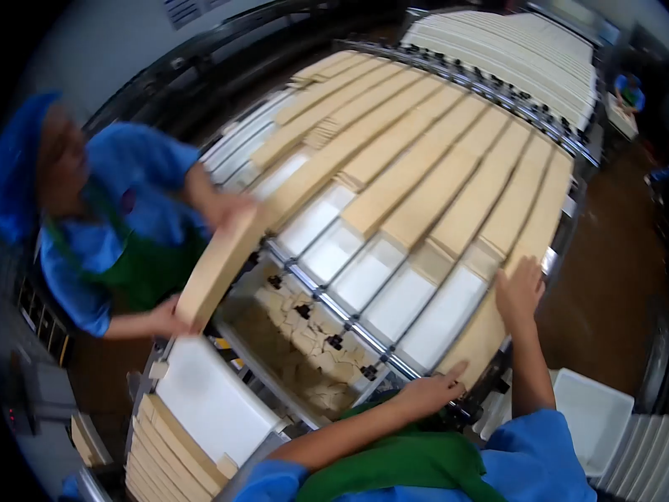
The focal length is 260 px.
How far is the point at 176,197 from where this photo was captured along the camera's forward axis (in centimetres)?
55.9

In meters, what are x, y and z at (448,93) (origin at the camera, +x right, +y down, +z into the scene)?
(0.361, -0.535, 0.675)

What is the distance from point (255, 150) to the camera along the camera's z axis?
0.755m

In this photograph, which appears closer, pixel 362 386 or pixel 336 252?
pixel 336 252

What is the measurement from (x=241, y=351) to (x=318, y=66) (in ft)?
3.909

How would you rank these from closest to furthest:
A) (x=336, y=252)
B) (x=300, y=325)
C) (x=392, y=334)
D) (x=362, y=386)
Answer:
(x=392, y=334), (x=336, y=252), (x=362, y=386), (x=300, y=325)

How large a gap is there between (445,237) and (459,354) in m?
0.245

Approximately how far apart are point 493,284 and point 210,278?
59.4 cm

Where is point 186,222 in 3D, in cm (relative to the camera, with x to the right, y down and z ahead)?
(-40.0, -7.9, 60.6)

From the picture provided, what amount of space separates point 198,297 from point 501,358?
0.674m

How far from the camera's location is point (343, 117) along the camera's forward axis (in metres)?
0.715

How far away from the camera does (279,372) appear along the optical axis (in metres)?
0.938

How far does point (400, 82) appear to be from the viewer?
0.738 meters

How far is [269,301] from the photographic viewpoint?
1.030 meters

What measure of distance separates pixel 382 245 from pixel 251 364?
2.284ft

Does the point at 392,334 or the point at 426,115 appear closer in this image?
the point at 392,334

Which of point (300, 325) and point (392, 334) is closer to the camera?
point (392, 334)

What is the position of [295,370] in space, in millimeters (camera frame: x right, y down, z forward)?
(-161, 453, 901)

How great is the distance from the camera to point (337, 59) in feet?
2.809

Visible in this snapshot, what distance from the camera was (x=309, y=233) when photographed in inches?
24.72

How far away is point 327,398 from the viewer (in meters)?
0.876

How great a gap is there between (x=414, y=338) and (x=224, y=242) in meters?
0.434

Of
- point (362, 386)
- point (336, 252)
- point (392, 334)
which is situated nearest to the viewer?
point (392, 334)
